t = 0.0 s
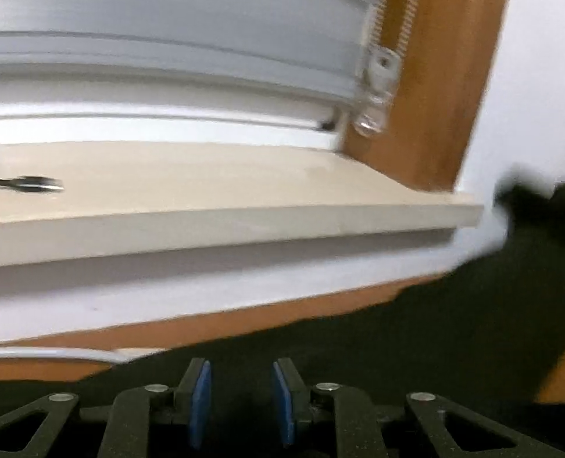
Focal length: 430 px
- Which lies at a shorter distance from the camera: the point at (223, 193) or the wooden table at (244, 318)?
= point at (223, 193)
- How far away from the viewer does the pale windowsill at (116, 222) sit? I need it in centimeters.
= 23.0
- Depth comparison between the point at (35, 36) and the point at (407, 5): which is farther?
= point at (407, 5)
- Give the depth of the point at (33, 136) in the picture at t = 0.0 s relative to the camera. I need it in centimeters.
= 29.6
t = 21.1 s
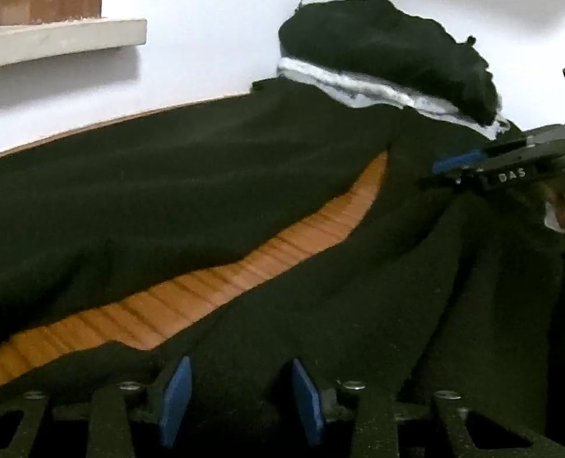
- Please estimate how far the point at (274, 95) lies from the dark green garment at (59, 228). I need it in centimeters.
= 41.3
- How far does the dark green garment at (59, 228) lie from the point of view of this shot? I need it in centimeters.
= 21.4
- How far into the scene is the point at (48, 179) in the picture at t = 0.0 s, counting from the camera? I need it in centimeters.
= 22.9
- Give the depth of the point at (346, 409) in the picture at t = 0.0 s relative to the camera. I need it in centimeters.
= 8.9
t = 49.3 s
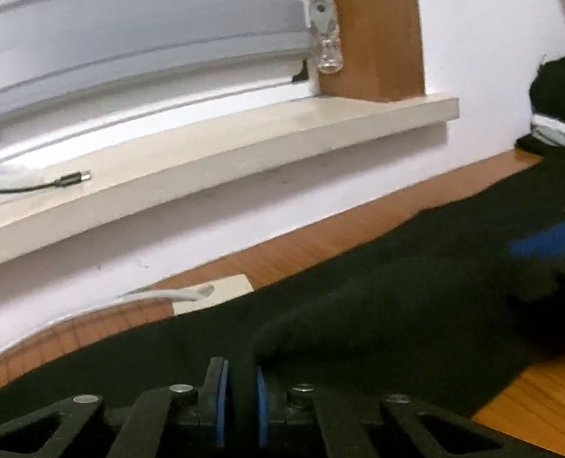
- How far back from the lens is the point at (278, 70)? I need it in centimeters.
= 49.8
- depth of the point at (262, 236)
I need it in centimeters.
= 43.6
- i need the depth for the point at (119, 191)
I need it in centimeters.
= 30.2
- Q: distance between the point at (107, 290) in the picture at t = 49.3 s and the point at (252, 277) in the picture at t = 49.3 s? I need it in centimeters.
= 12.9
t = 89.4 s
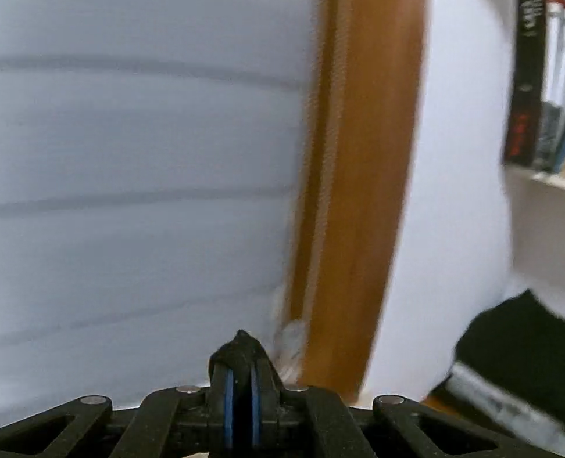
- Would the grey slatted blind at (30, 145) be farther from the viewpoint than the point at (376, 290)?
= no
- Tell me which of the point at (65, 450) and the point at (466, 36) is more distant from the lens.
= point at (466, 36)
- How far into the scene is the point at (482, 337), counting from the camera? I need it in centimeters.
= 77.6
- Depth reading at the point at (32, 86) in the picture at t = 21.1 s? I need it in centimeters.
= 34.9
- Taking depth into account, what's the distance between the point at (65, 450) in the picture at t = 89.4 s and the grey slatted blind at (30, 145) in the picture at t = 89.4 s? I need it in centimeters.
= 29.5
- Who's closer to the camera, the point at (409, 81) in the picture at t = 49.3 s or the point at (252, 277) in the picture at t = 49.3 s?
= point at (252, 277) in the picture at t = 49.3 s
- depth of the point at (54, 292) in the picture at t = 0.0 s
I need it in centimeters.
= 26.7
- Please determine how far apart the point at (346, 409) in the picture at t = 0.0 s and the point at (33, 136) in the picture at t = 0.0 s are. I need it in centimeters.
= 31.3
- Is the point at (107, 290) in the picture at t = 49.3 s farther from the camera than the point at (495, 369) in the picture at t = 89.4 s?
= no
